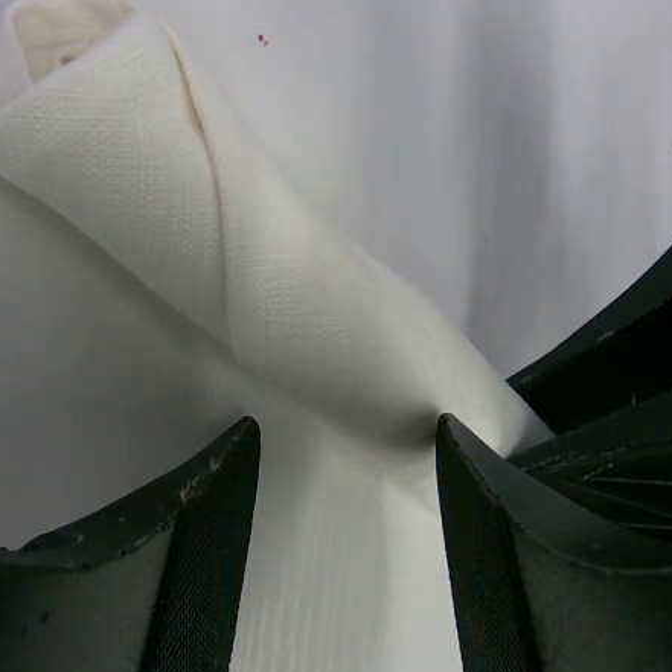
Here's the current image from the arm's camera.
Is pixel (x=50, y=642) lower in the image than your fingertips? Yes.
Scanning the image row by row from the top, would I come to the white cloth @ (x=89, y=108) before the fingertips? Yes.
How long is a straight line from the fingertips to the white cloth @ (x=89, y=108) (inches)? It measures 3.5 in.
